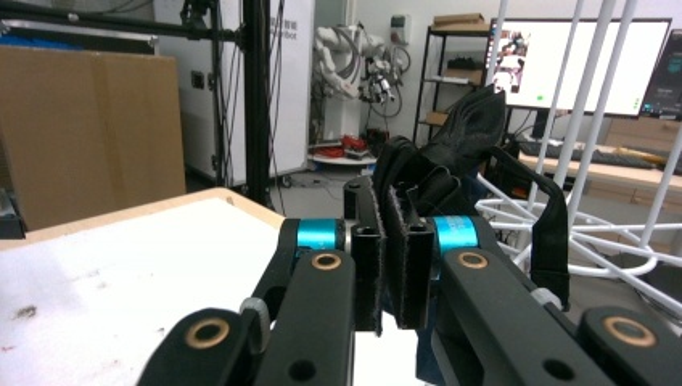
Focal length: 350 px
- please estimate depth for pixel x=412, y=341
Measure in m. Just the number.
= 0.389
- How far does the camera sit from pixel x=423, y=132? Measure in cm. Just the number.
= 345.6
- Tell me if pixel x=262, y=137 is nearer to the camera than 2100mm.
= yes
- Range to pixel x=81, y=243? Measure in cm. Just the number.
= 52.9
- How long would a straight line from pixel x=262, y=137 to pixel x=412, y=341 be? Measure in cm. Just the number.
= 123.8
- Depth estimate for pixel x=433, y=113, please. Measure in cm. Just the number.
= 312.0
